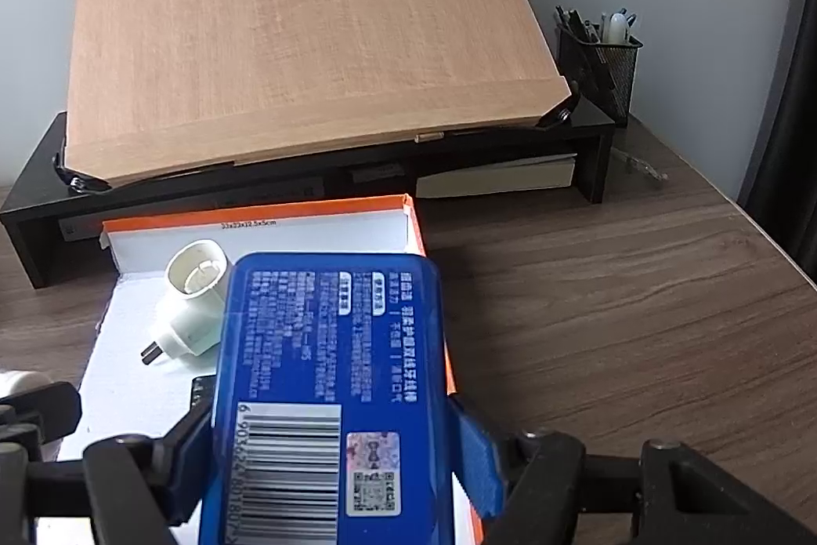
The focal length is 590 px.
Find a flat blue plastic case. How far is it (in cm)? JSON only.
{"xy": [330, 403], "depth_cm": 12.6}
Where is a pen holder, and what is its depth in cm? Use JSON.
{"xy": [601, 66], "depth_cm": 53.9}
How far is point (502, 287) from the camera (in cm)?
40.0
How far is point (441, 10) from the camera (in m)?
0.447
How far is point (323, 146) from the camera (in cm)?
39.6
